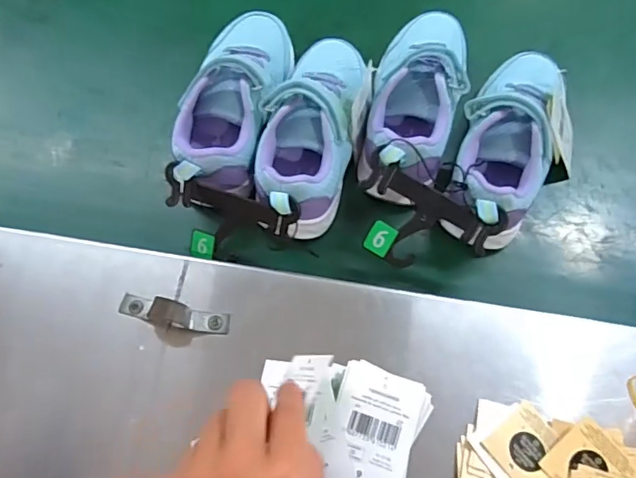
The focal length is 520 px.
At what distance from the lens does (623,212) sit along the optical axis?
425 millimetres

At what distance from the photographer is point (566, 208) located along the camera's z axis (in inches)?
16.88

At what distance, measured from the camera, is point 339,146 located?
0.39 metres

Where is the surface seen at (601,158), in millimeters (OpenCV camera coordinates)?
(246, -70, 447)

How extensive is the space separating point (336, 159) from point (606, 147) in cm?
24.6

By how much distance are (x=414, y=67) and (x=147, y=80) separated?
24.5 centimetres

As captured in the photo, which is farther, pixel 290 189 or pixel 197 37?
pixel 197 37

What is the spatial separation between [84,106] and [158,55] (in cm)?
8.4

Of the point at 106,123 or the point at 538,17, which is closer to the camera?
the point at 106,123

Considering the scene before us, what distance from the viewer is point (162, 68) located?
48.7 cm

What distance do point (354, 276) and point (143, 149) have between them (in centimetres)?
21.5

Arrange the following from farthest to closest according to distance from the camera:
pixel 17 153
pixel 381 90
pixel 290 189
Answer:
pixel 17 153
pixel 381 90
pixel 290 189

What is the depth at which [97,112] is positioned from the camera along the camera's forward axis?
1.528ft

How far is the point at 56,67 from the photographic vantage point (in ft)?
1.60

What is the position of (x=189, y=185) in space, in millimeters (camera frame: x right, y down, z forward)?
(-94, -39, 377)

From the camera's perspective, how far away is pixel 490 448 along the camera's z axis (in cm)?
31.9

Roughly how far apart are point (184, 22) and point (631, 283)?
0.46 meters

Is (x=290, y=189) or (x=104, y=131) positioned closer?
(x=290, y=189)

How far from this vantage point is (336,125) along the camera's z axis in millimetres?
381

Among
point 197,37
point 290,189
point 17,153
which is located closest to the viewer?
point 290,189

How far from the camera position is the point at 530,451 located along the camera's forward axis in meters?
0.32

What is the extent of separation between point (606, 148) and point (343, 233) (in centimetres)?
24.6

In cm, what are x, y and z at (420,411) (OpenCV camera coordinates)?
(6.3, 10.6, 31.6)
